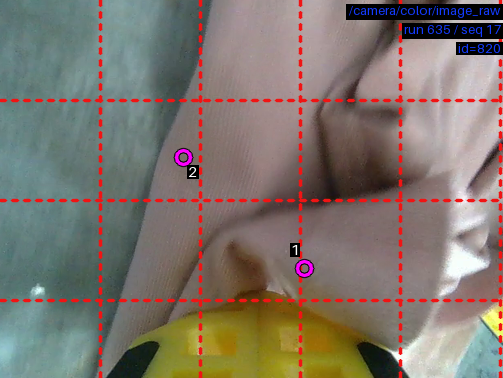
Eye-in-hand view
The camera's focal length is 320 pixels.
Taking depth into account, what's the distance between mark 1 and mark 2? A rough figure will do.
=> The distance is about 36 mm.
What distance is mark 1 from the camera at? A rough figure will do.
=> Estimated at 69 mm.
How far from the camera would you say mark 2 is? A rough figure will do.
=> It's 69 mm away.
